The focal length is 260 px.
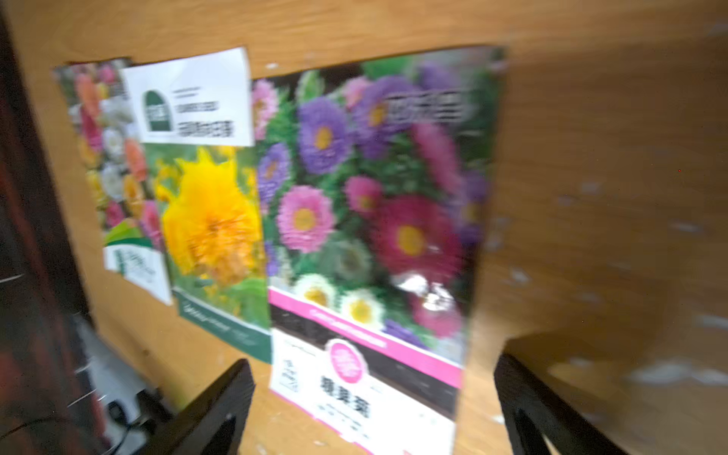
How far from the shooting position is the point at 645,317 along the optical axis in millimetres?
72

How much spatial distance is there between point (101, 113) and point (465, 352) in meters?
0.30

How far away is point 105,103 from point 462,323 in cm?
28.8

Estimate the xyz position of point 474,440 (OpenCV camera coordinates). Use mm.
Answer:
(46, 86, 109)

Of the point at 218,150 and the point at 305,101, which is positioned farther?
the point at 218,150

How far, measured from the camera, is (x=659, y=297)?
0.07 meters

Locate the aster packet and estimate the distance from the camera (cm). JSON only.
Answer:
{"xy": [374, 204], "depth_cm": 10.6}

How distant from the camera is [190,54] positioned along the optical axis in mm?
140

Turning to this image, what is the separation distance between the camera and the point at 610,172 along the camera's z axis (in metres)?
0.07

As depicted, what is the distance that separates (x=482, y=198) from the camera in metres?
0.09

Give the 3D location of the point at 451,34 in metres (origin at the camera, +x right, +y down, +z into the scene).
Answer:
(0.026, -0.055, 0.079)

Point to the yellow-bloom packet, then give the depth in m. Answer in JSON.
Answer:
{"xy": [212, 220], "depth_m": 0.164}

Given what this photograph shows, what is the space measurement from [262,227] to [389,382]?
100 mm

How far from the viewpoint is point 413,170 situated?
0.10 m

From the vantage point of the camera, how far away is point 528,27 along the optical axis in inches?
2.77

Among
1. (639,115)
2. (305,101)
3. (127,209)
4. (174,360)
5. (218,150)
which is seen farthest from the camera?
(174,360)

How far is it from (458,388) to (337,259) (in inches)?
2.88

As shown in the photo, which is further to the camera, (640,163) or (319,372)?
(319,372)

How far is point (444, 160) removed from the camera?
0.291 ft
